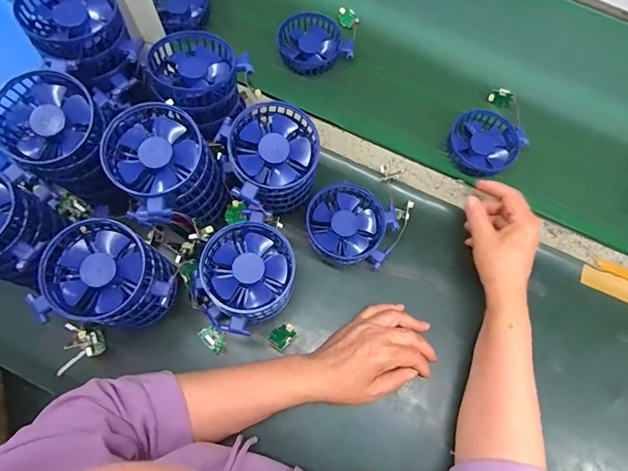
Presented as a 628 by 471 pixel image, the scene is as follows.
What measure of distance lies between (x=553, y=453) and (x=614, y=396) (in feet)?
0.312

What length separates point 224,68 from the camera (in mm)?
440

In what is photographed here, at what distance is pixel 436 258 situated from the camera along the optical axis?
19.92 inches

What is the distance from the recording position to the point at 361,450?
0.433 m

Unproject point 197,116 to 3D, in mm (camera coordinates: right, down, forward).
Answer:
(-124, -127, 434)

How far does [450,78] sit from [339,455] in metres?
0.660

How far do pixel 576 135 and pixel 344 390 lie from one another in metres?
0.496

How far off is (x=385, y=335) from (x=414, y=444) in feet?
0.416

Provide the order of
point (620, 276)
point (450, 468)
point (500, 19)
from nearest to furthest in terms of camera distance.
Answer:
point (450, 468)
point (620, 276)
point (500, 19)

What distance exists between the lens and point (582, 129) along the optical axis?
0.585 m

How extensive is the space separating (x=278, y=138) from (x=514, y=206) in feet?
0.864

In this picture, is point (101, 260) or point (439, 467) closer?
point (101, 260)

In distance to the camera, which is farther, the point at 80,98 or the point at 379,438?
the point at 379,438

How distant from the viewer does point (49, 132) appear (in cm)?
38.2

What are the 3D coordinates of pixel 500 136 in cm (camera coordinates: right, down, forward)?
(24.8, -13.2, 54.2)

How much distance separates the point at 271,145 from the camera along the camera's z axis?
0.411 m

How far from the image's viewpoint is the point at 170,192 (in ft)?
1.226

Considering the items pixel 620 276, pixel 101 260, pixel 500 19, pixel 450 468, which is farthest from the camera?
pixel 500 19

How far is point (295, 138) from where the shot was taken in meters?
0.421

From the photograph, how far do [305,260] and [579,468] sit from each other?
373 millimetres

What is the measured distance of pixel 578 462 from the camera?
440 millimetres

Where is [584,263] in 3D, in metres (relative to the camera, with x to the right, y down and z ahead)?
(0.334, 0.035, 0.501)

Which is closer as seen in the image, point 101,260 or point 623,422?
point 101,260
